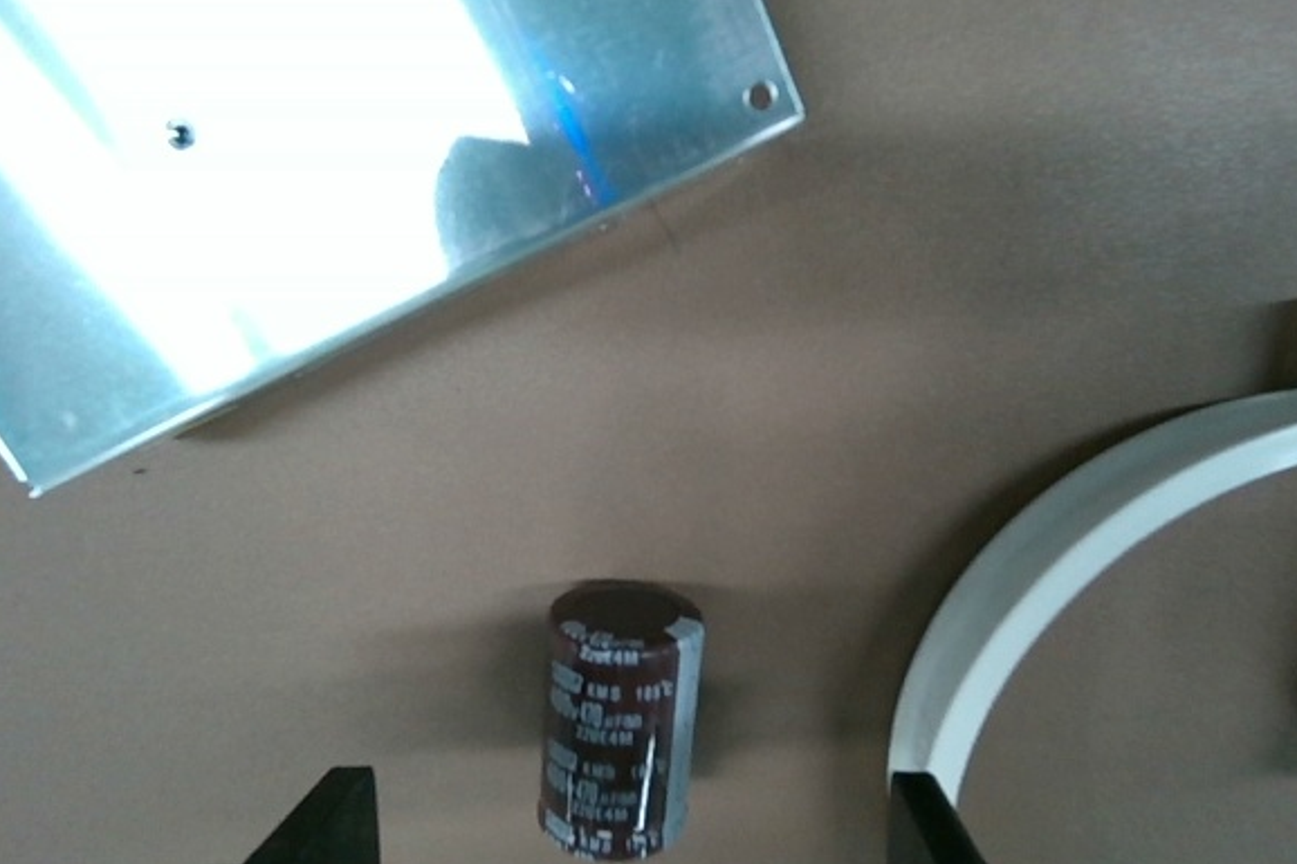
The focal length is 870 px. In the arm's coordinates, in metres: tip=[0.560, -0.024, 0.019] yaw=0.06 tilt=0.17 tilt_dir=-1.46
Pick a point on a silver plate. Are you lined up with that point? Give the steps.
Silver plate: pixel (243, 153)
Where the gripper would land: (632, 818)
Offset right in the image ~ -0.048 m
Offset up in the image ~ 0.117 m
Image right, in the arm's axes = (cos(yaw), sin(yaw)) = (cos(0.06), sin(0.06)) = (0.998, 0.060)
Image up, in the arm's axes = (-sin(yaw), cos(yaw)) = (-0.060, 0.998)
Move = offset right * image right + offset up * image up = -0.048 * (0.998, 0.060) + 0.117 * (-0.060, 0.998) = (-0.055, 0.114) m
Target = tip + move = (0.560, -0.024) + (-0.055, 0.114) = (0.505, 0.090) m
Distance to move = sqrt((-0.055)**2 + 0.114**2) = 0.127 m
Lined up (within 0.02 m)? 0.127 >= 0.02, so no
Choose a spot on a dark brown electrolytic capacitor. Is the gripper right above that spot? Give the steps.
Dark brown electrolytic capacitor: pixel (627, 638)
Where the gripper would land: (632, 818)
Offset right in the image ~ 0.000 m
Offset up in the image ~ 0.037 m
Image right, in the arm's axes = (cos(yaw), sin(yaw)) = (cos(0.06), sin(0.06)) = (0.998, 0.060)
Image up, in the arm's axes = (-sin(yaw), cos(yaw)) = (-0.060, 0.998)
Move = offset right * image right + offset up * image up = 0.000 * (0.998, 0.060) + 0.037 * (-0.060, 0.998) = (-0.002, 0.037) m
Target = tip + move = (0.560, -0.024) + (-0.002, 0.037) = (0.558, 0.013) m
Distance to move = sqrt((-0.002)**2 + 0.037**2) = 0.037 m
Lined up (within 0.02 m)? 0.037 >= 0.02, so no
